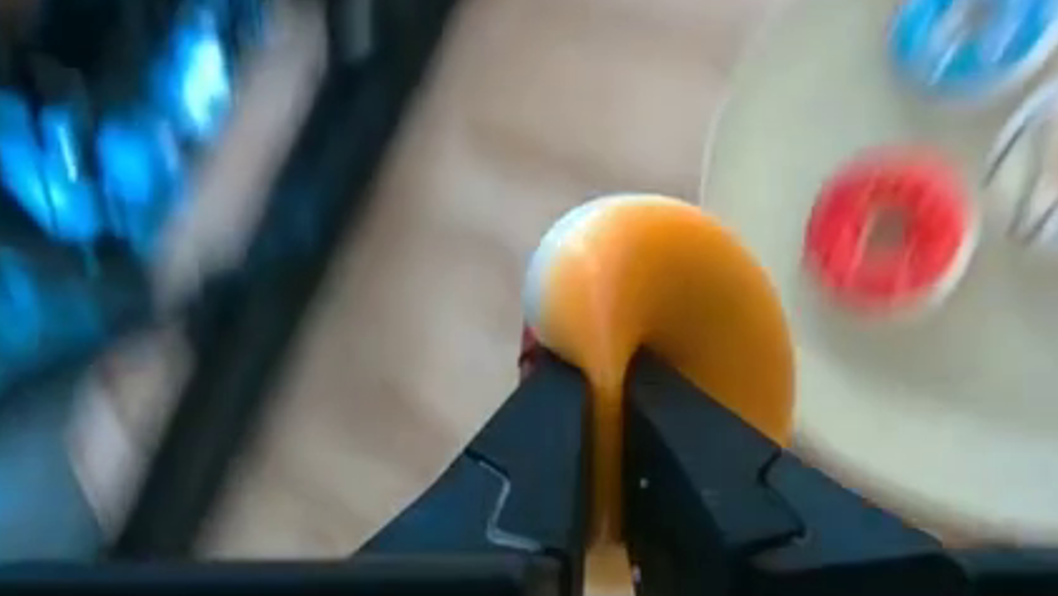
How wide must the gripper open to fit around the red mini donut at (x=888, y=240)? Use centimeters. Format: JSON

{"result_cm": 4.7}

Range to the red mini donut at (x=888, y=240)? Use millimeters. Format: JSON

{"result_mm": 238}

